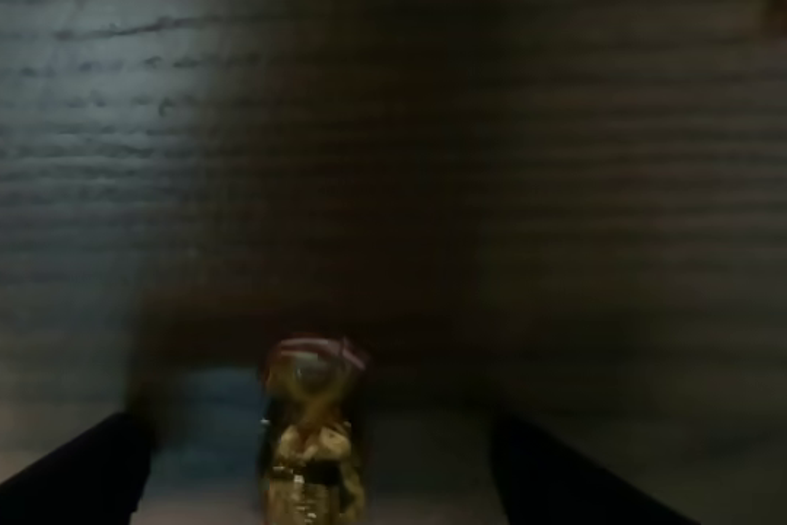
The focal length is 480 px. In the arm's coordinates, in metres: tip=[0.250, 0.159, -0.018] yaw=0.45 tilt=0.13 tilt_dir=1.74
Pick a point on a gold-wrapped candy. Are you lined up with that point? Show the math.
Gold-wrapped candy: at (309, 423)
Where the gripper would land: (326, 413)
Gap right in the picture ≈ -0.004 m
Gap up in the picture ≈ 0.005 m (measured in the arm's xy plane; from this camera angle, the point appears below the landing spot)
Picture right, in the arm's axes = (cos(yaw), sin(yaw)) = (cos(0.45), sin(0.45)) = (0.900, 0.435)
Picture up, in the arm's axes = (-sin(yaw), cos(yaw)) = (-0.435, 0.900)
Move = gap right * picture right + gap up * picture up = -0.004 * (0.900, 0.435) + 0.005 * (-0.435, 0.900) = (-0.006, 0.003) m
Target = tip + move = (0.250, 0.159) + (-0.006, 0.003) = (0.244, 0.162) m
Distance to move = sqrt((-0.006)^2 + 0.003^2) = 0.007 m
Lined up (within 0.02 m)? 0.007 < 0.02, so yes
